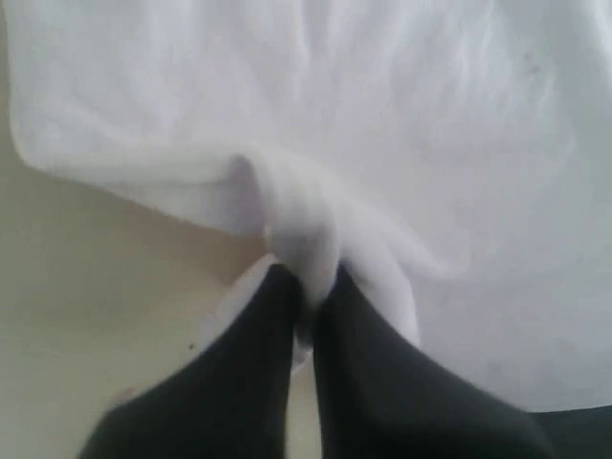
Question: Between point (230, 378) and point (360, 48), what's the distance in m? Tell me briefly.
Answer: They're about 0.141 metres apart.

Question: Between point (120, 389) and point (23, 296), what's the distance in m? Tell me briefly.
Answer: They're about 0.050 metres apart.

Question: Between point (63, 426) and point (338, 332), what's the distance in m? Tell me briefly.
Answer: They're about 0.136 metres apart.

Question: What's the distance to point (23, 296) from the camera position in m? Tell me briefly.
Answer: Close to 0.149 metres.

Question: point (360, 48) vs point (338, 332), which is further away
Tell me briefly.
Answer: Point (360, 48).

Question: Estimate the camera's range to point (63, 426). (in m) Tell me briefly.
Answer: 0.172 metres from the camera.

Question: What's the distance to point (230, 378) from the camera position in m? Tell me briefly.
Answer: I'd say 0.075 metres.

